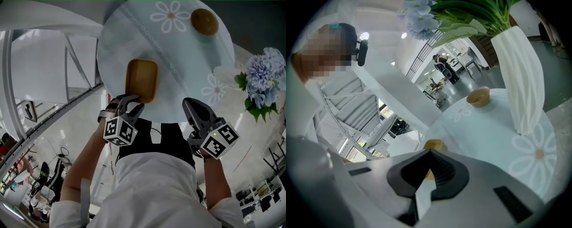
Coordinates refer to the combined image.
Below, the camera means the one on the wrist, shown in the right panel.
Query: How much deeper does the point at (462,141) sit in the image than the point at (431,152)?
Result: 13.4 cm
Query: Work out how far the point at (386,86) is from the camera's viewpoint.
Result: 41.8 cm
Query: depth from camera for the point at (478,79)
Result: 144.9 cm
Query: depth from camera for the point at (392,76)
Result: 46.6 cm
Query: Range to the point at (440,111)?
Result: 67.4 cm
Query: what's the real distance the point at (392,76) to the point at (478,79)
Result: 199.6 cm
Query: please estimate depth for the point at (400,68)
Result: 512.8 cm
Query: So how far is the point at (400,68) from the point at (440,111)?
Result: 668.0 cm
